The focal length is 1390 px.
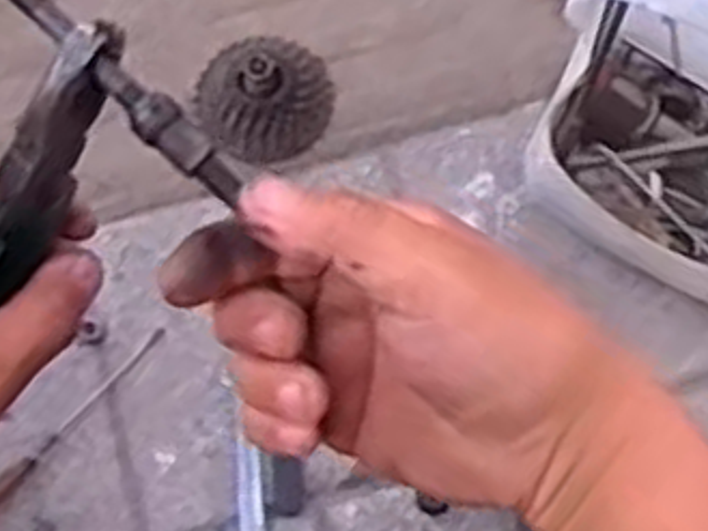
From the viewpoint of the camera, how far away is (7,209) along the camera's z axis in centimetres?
48.6

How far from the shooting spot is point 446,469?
18.32 inches

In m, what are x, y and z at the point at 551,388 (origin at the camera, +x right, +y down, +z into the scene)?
(0.061, 0.037, 0.431)

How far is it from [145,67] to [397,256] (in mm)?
728

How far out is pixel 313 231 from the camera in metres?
0.422

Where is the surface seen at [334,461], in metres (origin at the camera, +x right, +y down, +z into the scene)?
(-0.014, 0.141, 1.027)

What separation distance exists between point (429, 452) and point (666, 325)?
24.37 inches

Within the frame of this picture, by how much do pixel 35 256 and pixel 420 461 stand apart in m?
0.169

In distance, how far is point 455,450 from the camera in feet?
1.511

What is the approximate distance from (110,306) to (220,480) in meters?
0.153

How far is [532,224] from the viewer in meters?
1.075

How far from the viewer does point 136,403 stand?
1.035 m

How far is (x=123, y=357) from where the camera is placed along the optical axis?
104.1 cm

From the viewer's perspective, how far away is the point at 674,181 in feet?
3.479

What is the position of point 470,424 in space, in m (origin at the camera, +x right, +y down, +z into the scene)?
(0.037, 0.050, 0.449)

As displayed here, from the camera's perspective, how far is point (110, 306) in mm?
1045

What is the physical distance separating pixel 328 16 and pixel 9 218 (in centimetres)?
67.2
